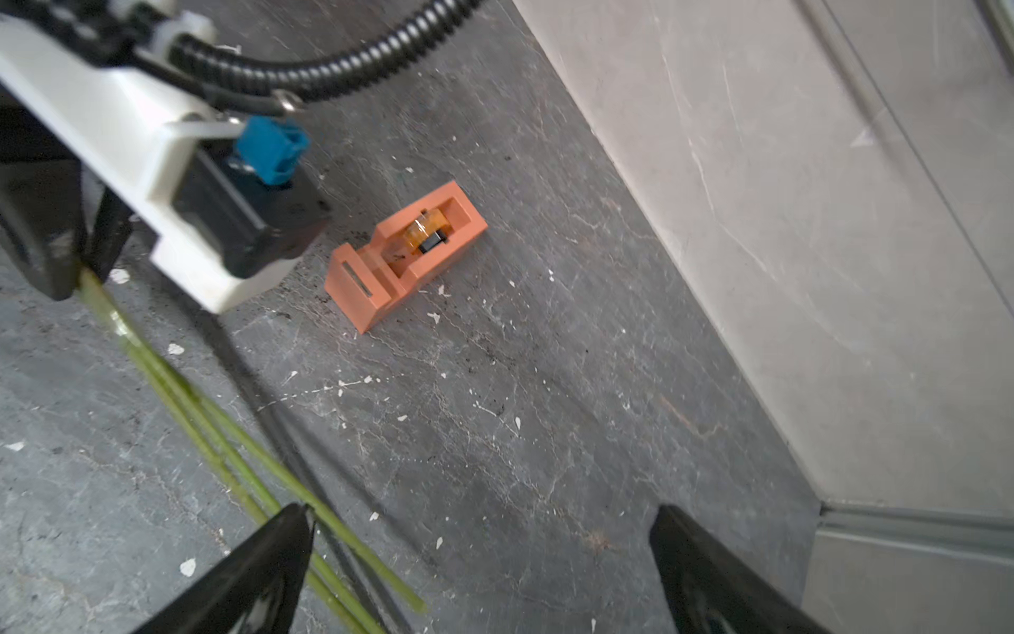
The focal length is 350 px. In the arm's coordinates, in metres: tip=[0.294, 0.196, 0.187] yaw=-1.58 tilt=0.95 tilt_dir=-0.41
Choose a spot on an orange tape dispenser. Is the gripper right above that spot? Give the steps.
Orange tape dispenser: pixel (407, 256)
Spot straight below the gripper: (365, 489)
Gap right in the image ≈ 0.000 m
Gap up in the image ≈ 0.141 m
Image right, in the arm's axes = (cos(yaw), sin(yaw)) = (cos(-1.58), sin(-1.58)) = (-0.009, -1.000)
Image up, in the arm's axes = (-sin(yaw), cos(yaw)) = (1.000, -0.009)
Move = gap right · image right + gap up · image up = 0.000 · (-0.009, -1.000) + 0.141 · (1.000, -0.009) = (0.141, -0.001) m
Goal = tip + move = (0.294, 0.196) + (0.141, -0.001) = (0.435, 0.195) m
Length of the move = √(0.141² + (-0.001)²) = 0.141 m
Lined up (within 0.02 m)? 0.141 ≥ 0.02, so no
